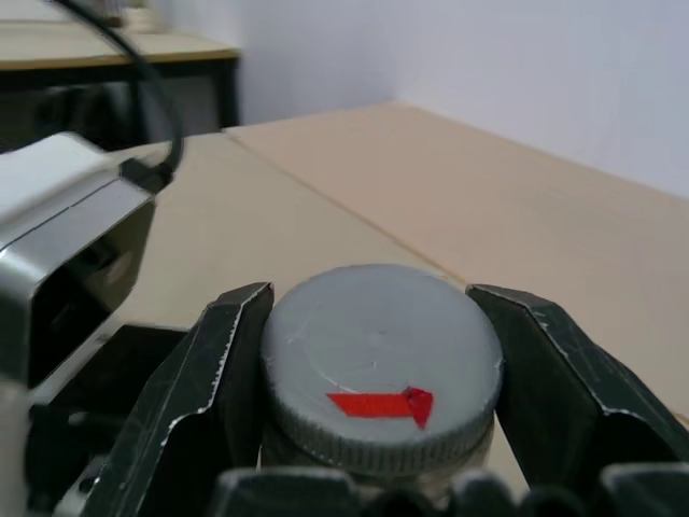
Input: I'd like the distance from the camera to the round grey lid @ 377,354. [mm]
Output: Looks like 76 millimetres.
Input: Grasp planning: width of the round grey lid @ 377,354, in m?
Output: I'd put it at 0.043 metres.
